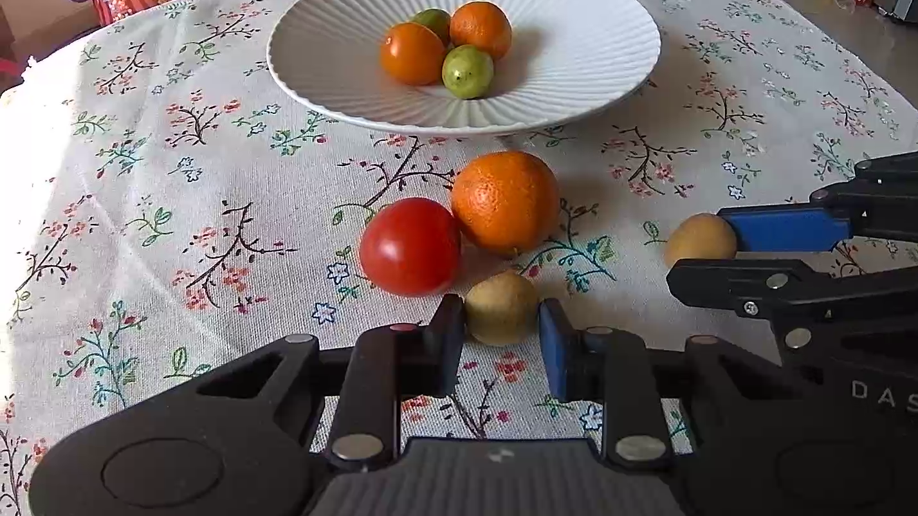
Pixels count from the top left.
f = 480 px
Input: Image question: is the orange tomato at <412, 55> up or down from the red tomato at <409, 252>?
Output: up
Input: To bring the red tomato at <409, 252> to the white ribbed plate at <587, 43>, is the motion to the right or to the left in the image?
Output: right
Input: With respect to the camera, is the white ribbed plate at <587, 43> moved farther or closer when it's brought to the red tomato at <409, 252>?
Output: closer
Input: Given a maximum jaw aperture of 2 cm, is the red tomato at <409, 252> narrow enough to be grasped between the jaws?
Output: no
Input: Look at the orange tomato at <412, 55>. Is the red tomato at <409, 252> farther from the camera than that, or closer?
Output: closer
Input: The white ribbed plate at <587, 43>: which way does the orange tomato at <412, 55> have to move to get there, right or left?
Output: right
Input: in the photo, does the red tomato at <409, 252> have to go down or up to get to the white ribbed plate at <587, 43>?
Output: up
